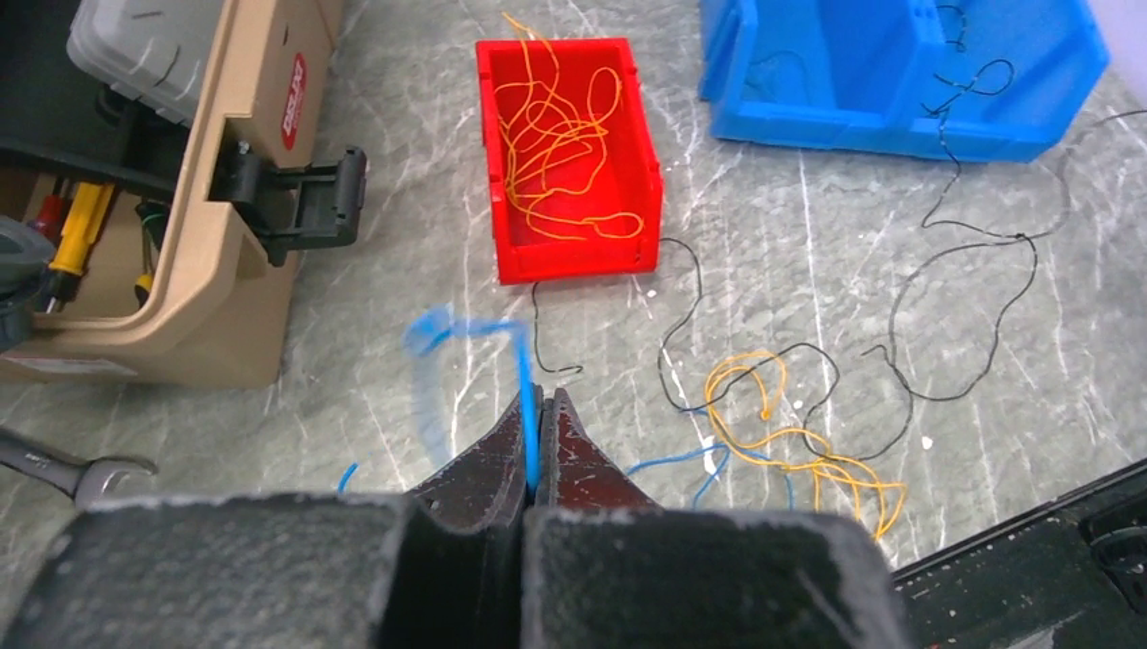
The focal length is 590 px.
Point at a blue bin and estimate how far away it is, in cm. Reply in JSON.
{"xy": [833, 73], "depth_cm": 56.5}
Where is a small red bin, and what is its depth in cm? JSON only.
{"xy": [539, 257], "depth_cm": 42.5}
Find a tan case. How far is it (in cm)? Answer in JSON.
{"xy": [116, 352], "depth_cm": 25.1}
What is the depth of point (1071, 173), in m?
0.565
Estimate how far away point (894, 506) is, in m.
0.433
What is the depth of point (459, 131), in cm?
50.3
